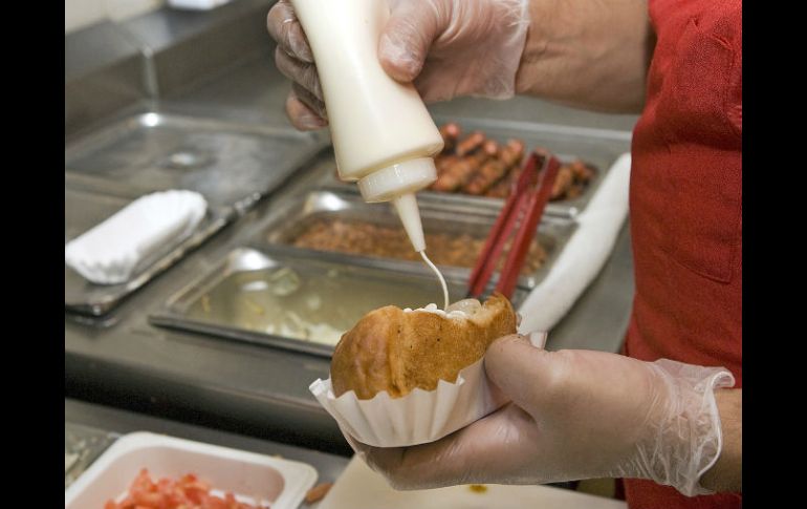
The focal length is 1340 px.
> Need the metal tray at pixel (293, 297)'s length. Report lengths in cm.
30.3cm
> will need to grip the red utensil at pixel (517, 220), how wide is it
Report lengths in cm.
3.3cm
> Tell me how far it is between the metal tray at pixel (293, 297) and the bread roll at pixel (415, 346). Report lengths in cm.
40.2cm
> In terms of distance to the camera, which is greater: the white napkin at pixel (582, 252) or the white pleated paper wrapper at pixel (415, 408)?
The white napkin
